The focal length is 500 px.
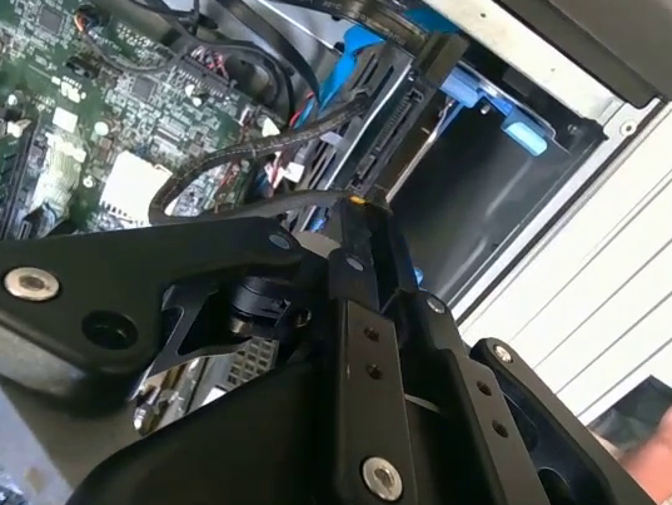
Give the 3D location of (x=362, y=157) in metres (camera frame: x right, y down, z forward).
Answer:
(0.010, -0.036, 0.190)

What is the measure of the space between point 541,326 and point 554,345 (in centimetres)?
2.5

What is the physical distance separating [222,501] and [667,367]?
2.134ft

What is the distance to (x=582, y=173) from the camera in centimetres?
16.9

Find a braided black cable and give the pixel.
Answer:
(249, 150)

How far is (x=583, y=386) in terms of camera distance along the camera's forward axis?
1.453 feet

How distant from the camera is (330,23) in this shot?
0.693 ft

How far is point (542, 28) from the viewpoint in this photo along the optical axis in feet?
0.476

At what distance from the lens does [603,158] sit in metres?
0.165

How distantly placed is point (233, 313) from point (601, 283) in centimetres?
36.1

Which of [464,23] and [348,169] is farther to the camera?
[348,169]

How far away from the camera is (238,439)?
7.0 cm

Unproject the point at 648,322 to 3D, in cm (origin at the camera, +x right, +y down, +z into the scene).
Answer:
(26.1, 5.8, 40.3)

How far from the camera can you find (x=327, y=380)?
82mm

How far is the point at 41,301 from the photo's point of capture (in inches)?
2.69

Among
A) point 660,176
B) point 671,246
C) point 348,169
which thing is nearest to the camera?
point 348,169

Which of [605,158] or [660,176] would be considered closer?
[605,158]

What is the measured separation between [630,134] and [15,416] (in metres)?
0.177
